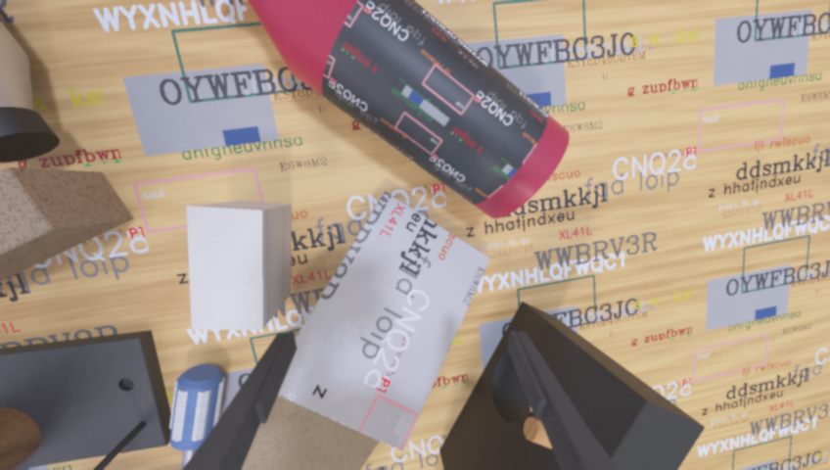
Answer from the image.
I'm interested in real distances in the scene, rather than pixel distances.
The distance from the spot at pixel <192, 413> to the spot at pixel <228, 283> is 4.0 in.
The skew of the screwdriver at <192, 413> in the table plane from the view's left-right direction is 77°.
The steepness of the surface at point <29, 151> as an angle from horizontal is 90°.
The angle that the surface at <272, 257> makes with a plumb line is 0°.
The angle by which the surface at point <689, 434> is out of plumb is 90°.
